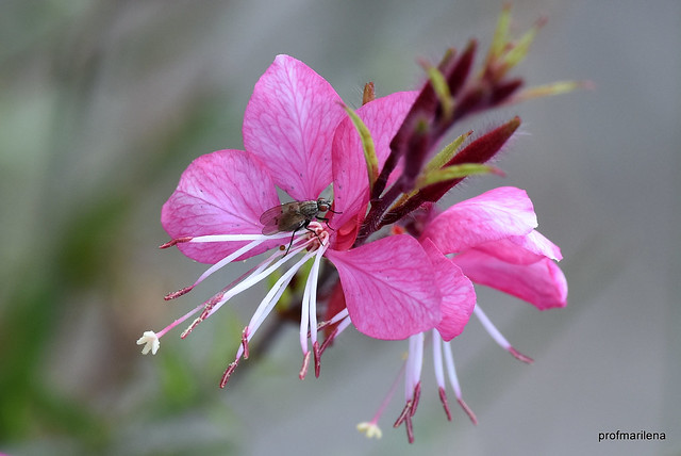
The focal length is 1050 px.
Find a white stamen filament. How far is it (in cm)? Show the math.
Position in the image: (255, 277)
Edges: (210, 313), (303, 245)
Apparent size = sqrt((303 - 210)**2 + (313 - 245)**2) = 115 px
True size ~ 1.1 cm
Distance = focal length * true size / apparent size = 1050 * 1.1 / 115 = 10.0 cm
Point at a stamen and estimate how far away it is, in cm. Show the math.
Position in the image: (310, 304)
Edges: (303, 354), (318, 248)
Apparent size = sqrt((318 - 303)**2 + (354 - 248)**2) = 107 px
True size ~ 1.0 cm
Distance = focal length * true size / apparent size = 1050 * 1.0 / 107 = 9.8 cm
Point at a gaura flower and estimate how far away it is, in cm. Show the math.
Position in the image: (303, 174)
Edges: (246, 110), (383, 337)
Apparent size = sqrt((383 - 246)**2 + (337 - 110)**2) = 265 px
True size ~ 2.5 cm
Distance = focal length * true size / apparent size = 1050 * 2.5 / 265 = 9.9 cm
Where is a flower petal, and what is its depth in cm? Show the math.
Position in the image: (293, 126)
Edges: (284, 55), (302, 199)
Apparent size = sqrt((302 - 284)**2 + (199 - 55)**2) = 145 px
True size ~ 1.4 cm
Distance = focal length * true size / apparent size = 1050 * 1.4 / 145 = 10.1 cm
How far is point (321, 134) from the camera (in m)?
0.098
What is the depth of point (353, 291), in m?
0.097
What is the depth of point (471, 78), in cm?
8.2
